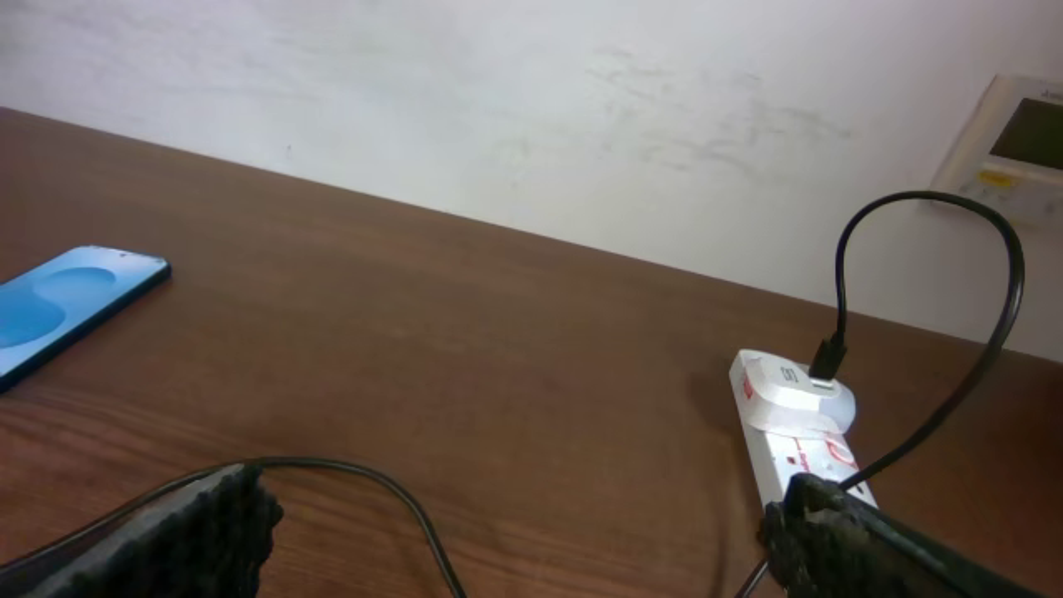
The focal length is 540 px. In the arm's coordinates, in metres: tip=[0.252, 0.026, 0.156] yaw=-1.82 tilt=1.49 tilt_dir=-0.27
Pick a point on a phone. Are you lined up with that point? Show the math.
Phone: at (78, 288)
Spot straight below the gripper: below the image
Gap right in the image ≈ -0.288 m
Gap up in the image ≈ 0.257 m
Image right, in the arm's axes = (cos(yaw), sin(yaw)) = (cos(-1.82), sin(-1.82)) = (-0.247, -0.969)
Image up, in the arm's axes = (-sin(yaw), cos(yaw)) = (0.969, -0.247)
Move = gap right * image right + gap up * image up = -0.288 * (-0.247, -0.969) + 0.257 * (0.969, -0.247) = (0.320, 0.216) m
Goal = tip + move = (0.252, 0.026) + (0.320, 0.216) = (0.572, 0.242) m
Distance to move = sqrt(0.320^2 + 0.216^2) = 0.386 m
Lined up (within 0.02 m)? 0.386 >= 0.02, so no
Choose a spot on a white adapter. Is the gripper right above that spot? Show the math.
White adapter: at (794, 407)
Spot straight below the gripper: below the image
Gap right in the image ≈ 0.200 m
Gap up in the image ≈ 0.205 m
Image right, in the arm's axes = (cos(yaw), sin(yaw)) = (cos(-1.82), sin(-1.82)) = (-0.247, -0.969)
Image up, in the arm's axes = (-sin(yaw), cos(yaw)) = (0.969, -0.247)
Move = gap right * image right + gap up * image up = 0.200 * (-0.247, -0.969) + 0.205 * (0.969, -0.247) = (0.149, -0.244) m
Goal = tip + move = (0.252, 0.026) + (0.149, -0.244) = (0.401, -0.218) m
Distance to move = sqrt(0.149^2 + (-0.244)^2) = 0.286 m
Lined up (within 0.02 m)? 0.286 >= 0.02, so no
